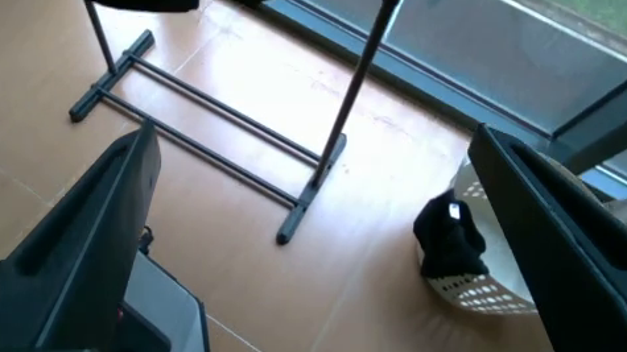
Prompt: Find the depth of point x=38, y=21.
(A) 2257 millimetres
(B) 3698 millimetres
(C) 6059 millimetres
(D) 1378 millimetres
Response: D

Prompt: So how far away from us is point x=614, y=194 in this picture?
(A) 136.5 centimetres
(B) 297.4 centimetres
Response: A

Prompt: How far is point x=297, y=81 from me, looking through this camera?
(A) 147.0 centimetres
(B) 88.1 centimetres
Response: A

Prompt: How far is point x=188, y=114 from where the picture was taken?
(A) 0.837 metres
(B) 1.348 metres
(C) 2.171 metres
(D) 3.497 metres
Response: B

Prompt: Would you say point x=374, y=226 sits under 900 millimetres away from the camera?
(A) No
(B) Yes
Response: A

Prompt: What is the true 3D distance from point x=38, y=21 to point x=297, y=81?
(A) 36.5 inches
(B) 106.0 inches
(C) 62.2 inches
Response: A

